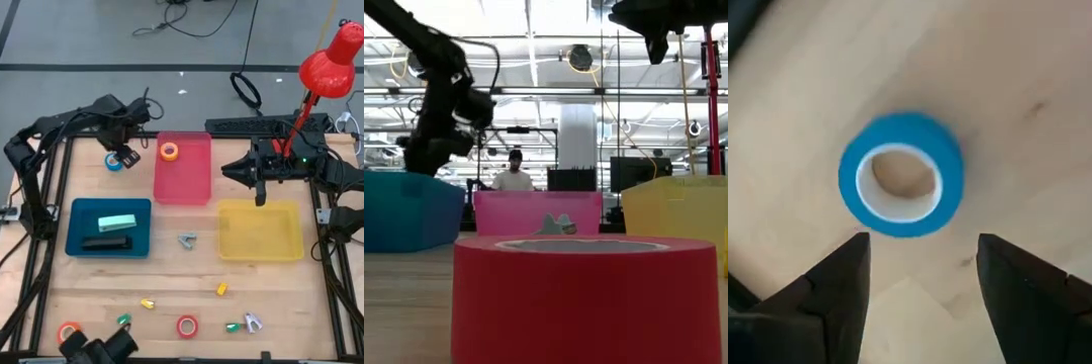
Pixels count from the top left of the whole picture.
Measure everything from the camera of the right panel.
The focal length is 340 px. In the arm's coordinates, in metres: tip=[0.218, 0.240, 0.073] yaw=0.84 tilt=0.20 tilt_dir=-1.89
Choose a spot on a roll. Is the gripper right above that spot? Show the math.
Roll: at (901, 173)
Going straight down, the gripper lands at: (932, 179)
Error right in the picture ≈ -0.019 m
Error up in the picture ≈ -0.009 m
Picture right, in the arm's axes = (cos(yaw), sin(yaw)) = (cos(0.84), sin(0.84)) = (0.667, 0.745)
Picture up, in the arm's axes = (-sin(yaw), cos(yaw)) = (-0.745, 0.667)
Move = error right × picture right + error up × picture up = -0.019 × (0.667, 0.745) + (-0.009) × (-0.745, 0.667) = (-0.006, -0.020) m
Target = tip + move = (0.218, 0.240) + (-0.006, -0.020) = (0.212, 0.220) m
Distance to move = √((-0.006)² + (-0.020)²) = 0.021 m
Lined up (within 0.02 m)? 0.021 ≥ 0.02, so no
